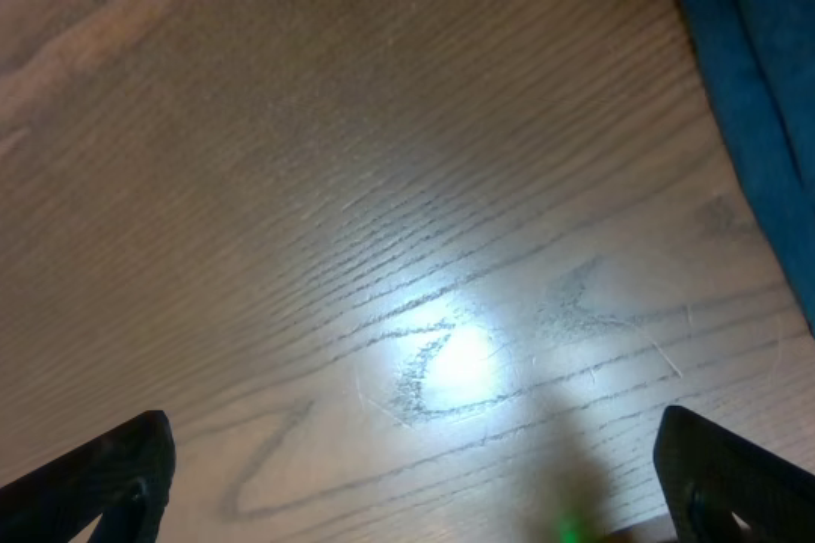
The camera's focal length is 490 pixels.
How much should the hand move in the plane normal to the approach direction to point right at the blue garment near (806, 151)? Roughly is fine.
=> Right by 0.15 metres, up by 0.04 metres.
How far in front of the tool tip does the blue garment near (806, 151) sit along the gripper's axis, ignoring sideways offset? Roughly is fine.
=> 0.11 metres.
